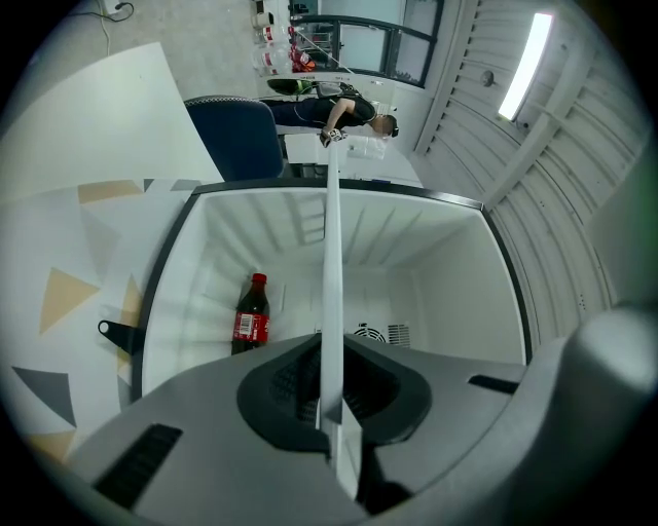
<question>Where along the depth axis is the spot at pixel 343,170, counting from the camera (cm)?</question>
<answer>about 290.1cm</answer>
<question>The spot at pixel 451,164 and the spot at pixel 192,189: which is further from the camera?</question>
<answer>the spot at pixel 451,164</answer>
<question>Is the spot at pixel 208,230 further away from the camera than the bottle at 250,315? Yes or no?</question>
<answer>no</answer>
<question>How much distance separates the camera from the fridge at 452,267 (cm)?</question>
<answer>about 22.1cm</answer>
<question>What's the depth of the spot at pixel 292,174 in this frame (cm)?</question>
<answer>about 278.3cm</answer>
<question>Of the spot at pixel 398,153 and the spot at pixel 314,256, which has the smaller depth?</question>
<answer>the spot at pixel 314,256</answer>
